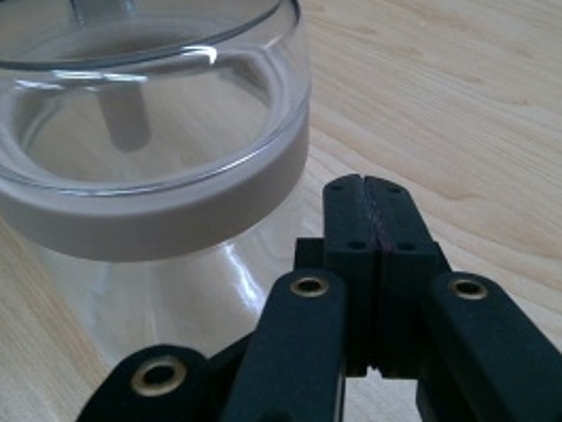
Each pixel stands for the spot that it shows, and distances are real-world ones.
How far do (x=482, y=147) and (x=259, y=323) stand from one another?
214 millimetres

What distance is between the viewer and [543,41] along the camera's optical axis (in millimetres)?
321

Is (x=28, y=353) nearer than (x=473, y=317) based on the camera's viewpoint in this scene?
No

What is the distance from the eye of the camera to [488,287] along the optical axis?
0.071 metres

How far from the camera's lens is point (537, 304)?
17.8cm

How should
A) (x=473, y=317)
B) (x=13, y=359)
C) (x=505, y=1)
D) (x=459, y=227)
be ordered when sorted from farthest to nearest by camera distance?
1. (x=505, y=1)
2. (x=459, y=227)
3. (x=13, y=359)
4. (x=473, y=317)

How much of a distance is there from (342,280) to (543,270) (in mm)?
154

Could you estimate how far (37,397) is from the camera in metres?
0.158

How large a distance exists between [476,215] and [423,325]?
0.150m

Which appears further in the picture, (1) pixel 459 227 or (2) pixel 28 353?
(1) pixel 459 227

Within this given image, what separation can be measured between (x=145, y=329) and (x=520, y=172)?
0.193m

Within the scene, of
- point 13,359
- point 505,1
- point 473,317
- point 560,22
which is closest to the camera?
point 473,317

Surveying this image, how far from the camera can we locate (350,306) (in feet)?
0.263

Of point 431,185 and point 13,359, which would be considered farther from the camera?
point 431,185

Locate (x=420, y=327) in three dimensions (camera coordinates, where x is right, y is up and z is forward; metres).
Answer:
(0.024, -0.020, 0.077)

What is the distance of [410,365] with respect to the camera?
8.0 cm

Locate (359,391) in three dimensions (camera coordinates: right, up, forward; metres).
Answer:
(0.027, -0.062, 0.157)

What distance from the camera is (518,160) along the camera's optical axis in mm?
235

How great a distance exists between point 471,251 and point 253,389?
0.166 meters

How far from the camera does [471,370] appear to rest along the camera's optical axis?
56mm

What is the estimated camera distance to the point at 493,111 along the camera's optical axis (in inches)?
10.36

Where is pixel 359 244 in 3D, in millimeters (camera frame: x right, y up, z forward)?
(14, -6, 82)
